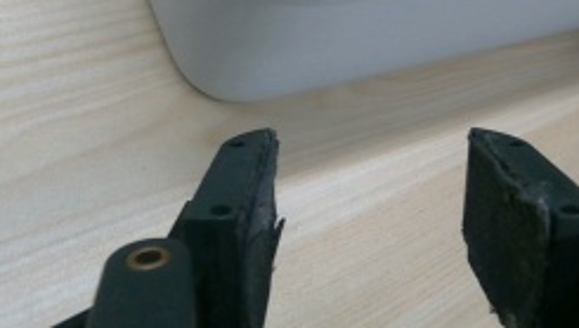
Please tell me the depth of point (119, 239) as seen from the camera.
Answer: Roughly 18.8 cm.
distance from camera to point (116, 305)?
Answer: Roughly 6.3 cm.
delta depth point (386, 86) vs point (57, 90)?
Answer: Roughly 5.2 cm.
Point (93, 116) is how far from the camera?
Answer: Roughly 20.4 cm.
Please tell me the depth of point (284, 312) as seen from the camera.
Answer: Roughly 19.4 cm.
